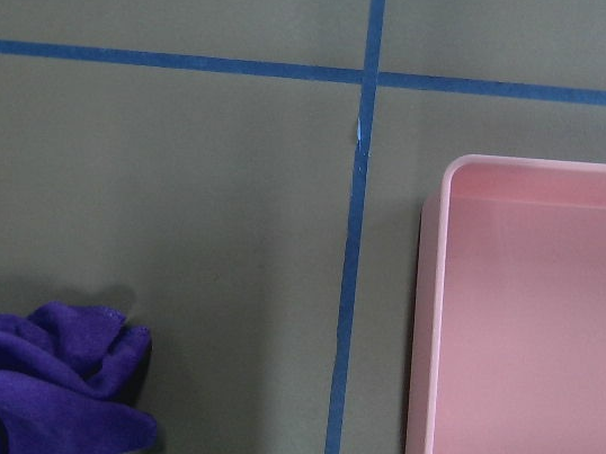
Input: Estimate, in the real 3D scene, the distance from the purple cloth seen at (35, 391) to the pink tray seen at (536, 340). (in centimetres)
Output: 32.5 cm
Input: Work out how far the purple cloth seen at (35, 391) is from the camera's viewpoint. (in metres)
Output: 0.309 m
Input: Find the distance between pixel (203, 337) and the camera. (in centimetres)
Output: 37.1 cm
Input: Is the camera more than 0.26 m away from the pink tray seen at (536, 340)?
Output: yes
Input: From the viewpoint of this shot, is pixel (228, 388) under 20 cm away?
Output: no
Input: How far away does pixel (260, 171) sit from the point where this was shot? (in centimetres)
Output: 37.6 cm
